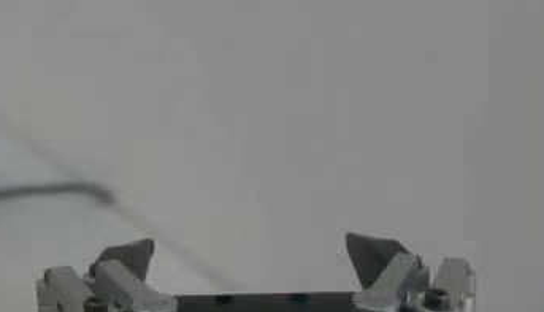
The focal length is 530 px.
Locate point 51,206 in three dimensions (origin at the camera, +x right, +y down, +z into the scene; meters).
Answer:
(-0.196, 0.045, 0.456)

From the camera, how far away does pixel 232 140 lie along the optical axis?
19.66 inches

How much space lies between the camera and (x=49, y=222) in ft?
1.453

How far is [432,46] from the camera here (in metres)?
0.384

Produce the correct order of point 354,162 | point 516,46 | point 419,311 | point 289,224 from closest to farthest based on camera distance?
point 419,311, point 516,46, point 354,162, point 289,224

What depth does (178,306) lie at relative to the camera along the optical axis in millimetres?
169

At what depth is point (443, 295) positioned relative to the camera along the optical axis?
164mm

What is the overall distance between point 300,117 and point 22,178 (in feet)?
0.846

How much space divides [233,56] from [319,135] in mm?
107

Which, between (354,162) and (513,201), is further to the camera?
(354,162)

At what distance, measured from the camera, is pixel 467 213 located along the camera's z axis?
40.8cm

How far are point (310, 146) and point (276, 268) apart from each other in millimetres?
128

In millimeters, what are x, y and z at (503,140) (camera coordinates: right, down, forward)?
(161, -11, 377)

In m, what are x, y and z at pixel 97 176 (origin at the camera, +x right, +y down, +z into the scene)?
(-0.173, 0.020, 0.512)

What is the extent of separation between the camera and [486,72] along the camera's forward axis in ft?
1.213

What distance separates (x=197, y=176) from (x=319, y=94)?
15.6 centimetres

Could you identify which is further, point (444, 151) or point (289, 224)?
point (289, 224)

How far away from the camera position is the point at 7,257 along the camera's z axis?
39.9cm

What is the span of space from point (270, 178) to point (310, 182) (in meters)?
0.040

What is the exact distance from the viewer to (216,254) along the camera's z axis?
0.497 meters

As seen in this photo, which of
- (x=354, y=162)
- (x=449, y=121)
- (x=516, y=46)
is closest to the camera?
(x=516, y=46)

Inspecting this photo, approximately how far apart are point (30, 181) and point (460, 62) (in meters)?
0.376

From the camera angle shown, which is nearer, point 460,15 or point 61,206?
point 460,15
